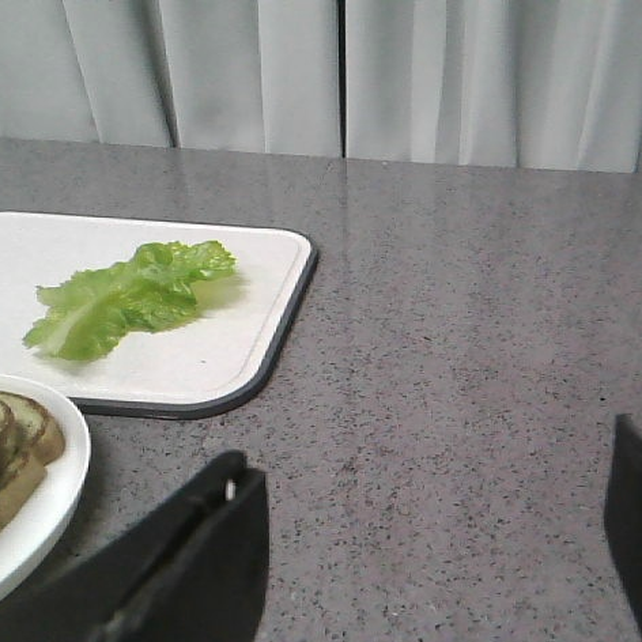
The off-center distance of the white cutting board seen at (201, 367) from the gripper centerline is 5.7 inches left.
The thick bread seen at (41, 434) lies roughly 12.2 inches from the fingertips.
